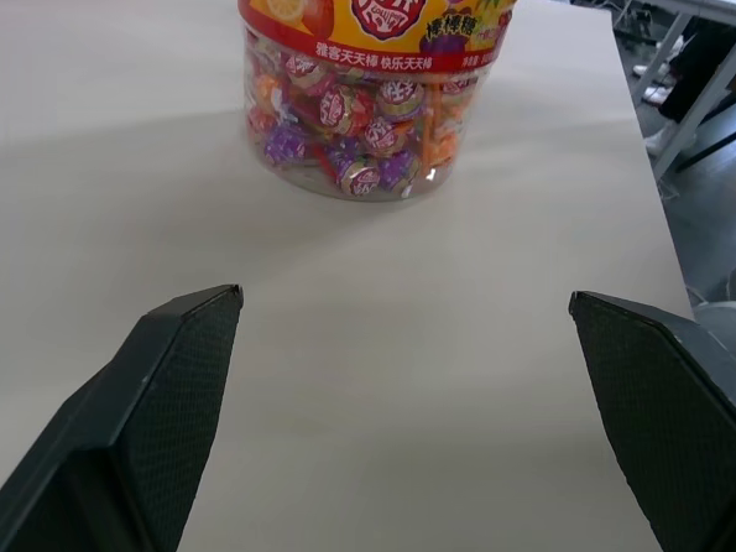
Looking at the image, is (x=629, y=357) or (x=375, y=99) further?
(x=375, y=99)

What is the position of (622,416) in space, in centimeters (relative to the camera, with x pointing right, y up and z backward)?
(4.3, -2.4, -8.1)

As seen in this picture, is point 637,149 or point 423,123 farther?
point 637,149

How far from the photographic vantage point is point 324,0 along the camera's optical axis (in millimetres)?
201

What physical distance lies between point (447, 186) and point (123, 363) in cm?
24.9

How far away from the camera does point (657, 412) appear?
7.2 cm

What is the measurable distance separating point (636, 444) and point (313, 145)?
0.699ft

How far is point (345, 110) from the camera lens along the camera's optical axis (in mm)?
236

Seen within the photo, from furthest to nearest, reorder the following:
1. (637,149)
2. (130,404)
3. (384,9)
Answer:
1. (637,149)
2. (384,9)
3. (130,404)

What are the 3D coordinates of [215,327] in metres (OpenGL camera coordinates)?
(-0.027, -0.009, -0.086)

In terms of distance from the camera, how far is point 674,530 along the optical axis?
0.067m

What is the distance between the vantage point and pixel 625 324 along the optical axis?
0.082 m

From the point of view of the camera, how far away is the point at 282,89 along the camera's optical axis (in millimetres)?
242

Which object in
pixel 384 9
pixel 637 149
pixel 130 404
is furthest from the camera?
pixel 637 149

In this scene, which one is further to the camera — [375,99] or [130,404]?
[375,99]

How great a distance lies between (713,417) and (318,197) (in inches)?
8.87

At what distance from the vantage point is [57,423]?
0.192 ft

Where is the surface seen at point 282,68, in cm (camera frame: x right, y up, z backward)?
(-4.1, 10.0, -23.3)

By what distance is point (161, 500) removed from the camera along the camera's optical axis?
0.065 m

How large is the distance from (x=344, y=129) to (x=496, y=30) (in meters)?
0.085

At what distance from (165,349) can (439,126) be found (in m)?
0.213

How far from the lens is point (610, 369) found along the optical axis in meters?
0.086

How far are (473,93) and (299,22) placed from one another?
0.095 meters
